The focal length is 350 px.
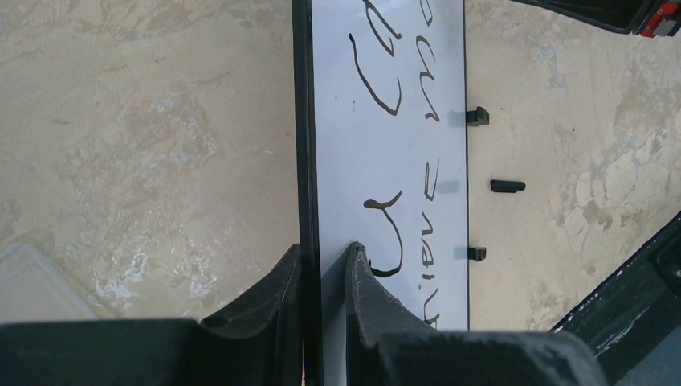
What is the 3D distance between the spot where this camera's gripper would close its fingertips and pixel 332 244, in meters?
0.021

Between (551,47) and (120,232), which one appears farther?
(551,47)

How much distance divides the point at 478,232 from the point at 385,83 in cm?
28.2

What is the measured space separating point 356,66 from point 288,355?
0.384 ft

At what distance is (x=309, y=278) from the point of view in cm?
11.8

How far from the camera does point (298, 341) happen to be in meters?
0.099

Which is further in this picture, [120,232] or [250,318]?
[120,232]

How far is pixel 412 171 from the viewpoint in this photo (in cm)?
21.9

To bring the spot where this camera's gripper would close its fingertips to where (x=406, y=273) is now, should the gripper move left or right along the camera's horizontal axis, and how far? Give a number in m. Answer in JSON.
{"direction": "right", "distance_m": 0.045}

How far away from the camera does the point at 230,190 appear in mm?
350

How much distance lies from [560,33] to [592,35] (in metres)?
0.046

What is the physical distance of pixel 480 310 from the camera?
16.16 inches

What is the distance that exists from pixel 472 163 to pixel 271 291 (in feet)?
1.170

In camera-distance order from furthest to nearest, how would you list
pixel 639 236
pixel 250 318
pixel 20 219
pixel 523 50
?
pixel 639 236 > pixel 523 50 > pixel 20 219 > pixel 250 318

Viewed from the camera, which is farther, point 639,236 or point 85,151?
point 639,236

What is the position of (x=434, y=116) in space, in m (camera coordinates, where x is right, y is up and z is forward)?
(0.067, 0.061, 0.263)

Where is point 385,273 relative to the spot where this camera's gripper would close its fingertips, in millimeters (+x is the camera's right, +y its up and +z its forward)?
(29, -16, 31)

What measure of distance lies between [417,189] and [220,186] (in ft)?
0.694

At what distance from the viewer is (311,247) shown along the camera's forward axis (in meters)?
0.119

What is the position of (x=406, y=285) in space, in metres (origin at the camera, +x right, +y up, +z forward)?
(0.037, -0.054, 0.209)

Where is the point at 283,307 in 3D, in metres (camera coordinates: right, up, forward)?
(-0.015, -0.027, 0.083)

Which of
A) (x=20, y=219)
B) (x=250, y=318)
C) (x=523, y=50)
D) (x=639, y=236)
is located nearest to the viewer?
(x=250, y=318)

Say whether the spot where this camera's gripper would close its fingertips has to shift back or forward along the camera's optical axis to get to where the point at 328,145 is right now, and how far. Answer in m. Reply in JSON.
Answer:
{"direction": "back", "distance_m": 0.019}

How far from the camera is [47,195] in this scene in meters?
0.320

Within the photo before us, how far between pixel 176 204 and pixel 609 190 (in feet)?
1.694

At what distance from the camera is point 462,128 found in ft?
1.202

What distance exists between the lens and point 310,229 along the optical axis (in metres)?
0.119
